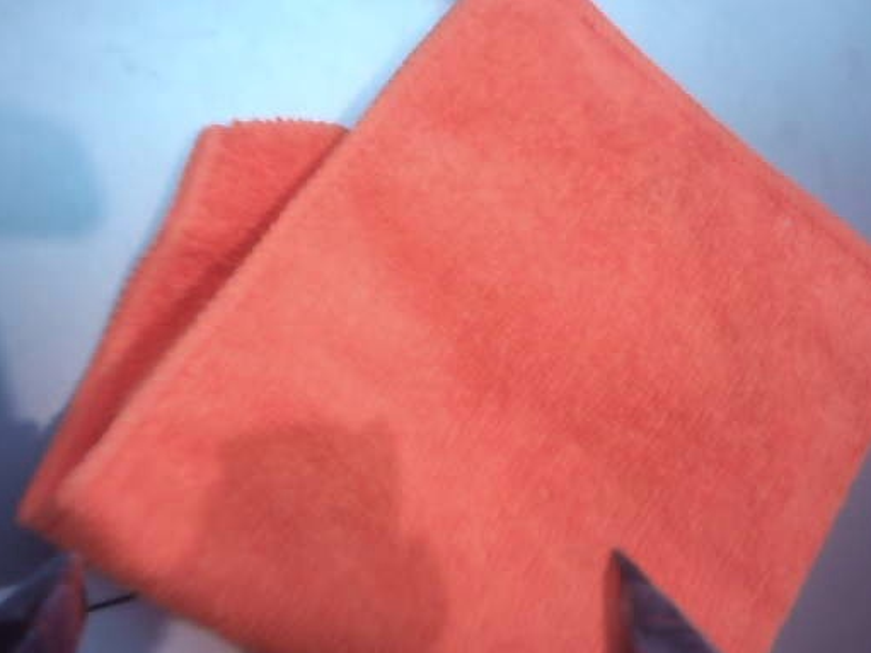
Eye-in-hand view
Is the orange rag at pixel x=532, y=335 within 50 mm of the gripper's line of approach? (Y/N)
Y
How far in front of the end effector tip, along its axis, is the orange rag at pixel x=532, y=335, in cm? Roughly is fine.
8 cm.
